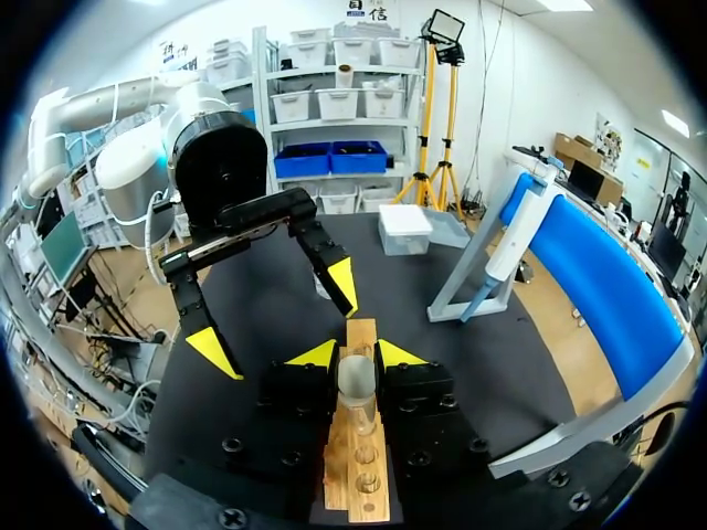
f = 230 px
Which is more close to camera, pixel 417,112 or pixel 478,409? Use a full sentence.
Pixel 417,112 and pixel 478,409 differ in depth, and the closer of them is pixel 478,409.

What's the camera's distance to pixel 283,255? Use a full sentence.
The estimated depth of pixel 283,255 from the camera is 20.8 inches.

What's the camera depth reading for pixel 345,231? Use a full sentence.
The depth of pixel 345,231 is 24.0 inches.

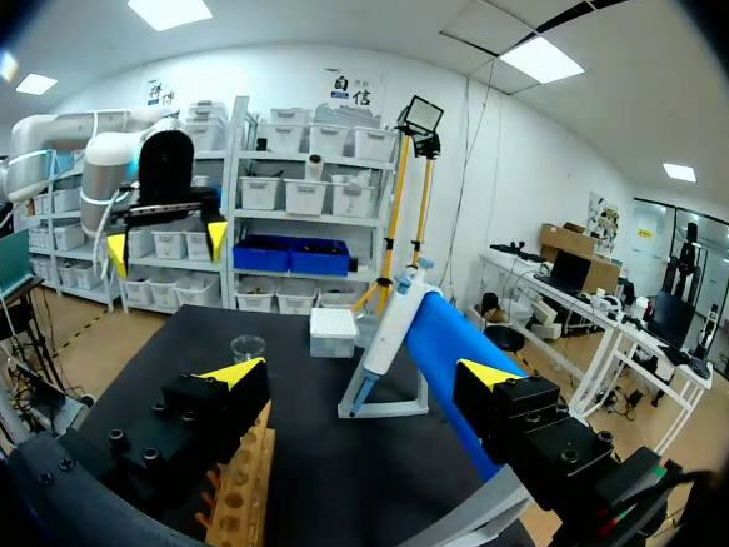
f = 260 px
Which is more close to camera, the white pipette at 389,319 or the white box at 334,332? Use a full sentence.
The white pipette at 389,319 and the white box at 334,332 differ in depth, and the closer of them is the white pipette.

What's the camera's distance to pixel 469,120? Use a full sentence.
The estimated depth of pixel 469,120 from the camera is 87.6 inches.

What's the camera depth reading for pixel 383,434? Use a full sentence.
The depth of pixel 383,434 is 15.0 inches.

